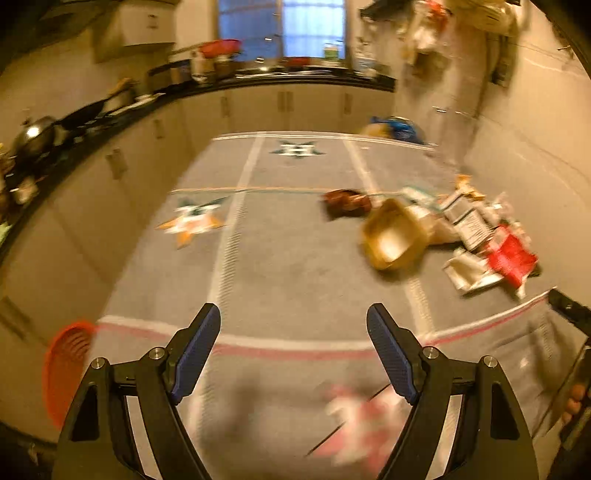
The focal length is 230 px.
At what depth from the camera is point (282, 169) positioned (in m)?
0.387

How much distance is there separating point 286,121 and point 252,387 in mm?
1457

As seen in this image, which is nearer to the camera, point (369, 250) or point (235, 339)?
point (235, 339)

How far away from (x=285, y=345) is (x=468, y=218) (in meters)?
0.265

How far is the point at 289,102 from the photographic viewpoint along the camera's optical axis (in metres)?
1.201

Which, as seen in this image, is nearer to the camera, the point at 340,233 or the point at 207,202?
the point at 340,233

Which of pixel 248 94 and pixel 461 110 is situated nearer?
pixel 461 110

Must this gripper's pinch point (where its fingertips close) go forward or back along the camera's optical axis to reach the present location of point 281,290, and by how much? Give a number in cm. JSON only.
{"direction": "forward", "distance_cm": 9.2}

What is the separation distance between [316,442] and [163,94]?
66.40 inches

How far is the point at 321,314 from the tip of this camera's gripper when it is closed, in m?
0.083

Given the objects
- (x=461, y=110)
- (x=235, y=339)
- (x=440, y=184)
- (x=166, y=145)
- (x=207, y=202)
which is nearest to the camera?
(x=235, y=339)

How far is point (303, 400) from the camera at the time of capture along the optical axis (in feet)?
0.492

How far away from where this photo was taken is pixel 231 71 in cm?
128.5

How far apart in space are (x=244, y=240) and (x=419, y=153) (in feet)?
1.596

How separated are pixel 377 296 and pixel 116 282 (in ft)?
0.993

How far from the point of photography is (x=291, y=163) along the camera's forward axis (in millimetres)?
402

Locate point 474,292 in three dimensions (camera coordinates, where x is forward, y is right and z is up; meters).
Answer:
(0.215, 0.223, -0.057)

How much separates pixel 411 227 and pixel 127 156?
45.01 inches

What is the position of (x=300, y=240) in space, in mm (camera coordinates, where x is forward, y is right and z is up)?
(269, 6, 8)

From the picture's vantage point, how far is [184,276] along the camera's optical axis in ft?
0.749

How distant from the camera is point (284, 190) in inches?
13.42

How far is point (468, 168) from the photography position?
449mm

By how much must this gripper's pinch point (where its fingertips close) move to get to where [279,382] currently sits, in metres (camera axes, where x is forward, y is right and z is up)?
(0.029, -0.012, -0.075)

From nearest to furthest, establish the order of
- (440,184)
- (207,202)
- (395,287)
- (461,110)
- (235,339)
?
1. (235,339)
2. (395,287)
3. (207,202)
4. (440,184)
5. (461,110)

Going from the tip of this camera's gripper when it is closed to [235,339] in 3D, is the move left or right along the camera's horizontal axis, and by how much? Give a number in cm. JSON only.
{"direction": "left", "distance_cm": 5.2}

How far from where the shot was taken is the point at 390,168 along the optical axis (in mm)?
406

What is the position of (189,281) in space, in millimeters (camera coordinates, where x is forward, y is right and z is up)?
(225, -113, -37)
